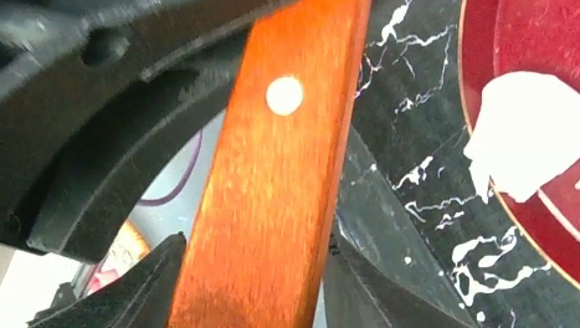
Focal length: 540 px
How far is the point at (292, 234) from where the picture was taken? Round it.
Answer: 10cm
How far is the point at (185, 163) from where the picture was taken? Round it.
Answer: 57cm
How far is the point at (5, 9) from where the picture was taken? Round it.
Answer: 9cm
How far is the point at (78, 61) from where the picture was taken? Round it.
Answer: 9cm
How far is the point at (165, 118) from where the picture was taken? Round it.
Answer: 12cm
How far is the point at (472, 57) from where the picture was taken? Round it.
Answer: 34cm
